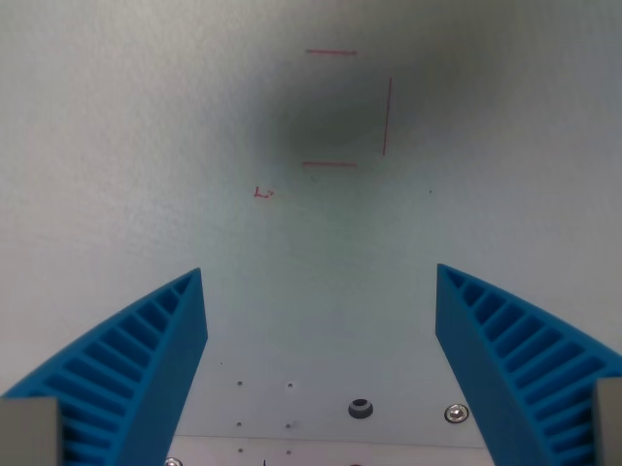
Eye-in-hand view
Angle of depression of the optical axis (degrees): 68
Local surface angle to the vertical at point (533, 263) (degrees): 90
